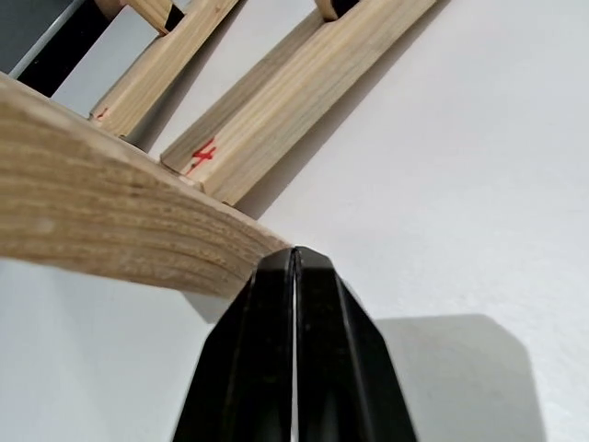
Input: Tell me if the spot at 146,168 is nearer to the camera than 50 millimetres.
Output: No.
Input: Estimate, in the real 3D scene, the distance from the spot at 434,138 to the spot at 375,210.
Output: Roughly 36 millimetres.
Input: Let me know the depth of the spot at 320,261.
Output: Roughly 86 millimetres.
Input: What depth would a depth sensor at the camera report for the spot at 477,253?
Output: Roughly 85 millimetres.
Input: Tell me the distance between the spot at 477,253 and the spot at 146,168.
Output: Roughly 97 millimetres.
Input: Camera-wise, the spot at 328,132 or the spot at 434,138, which is closer?
Output: The spot at 434,138.
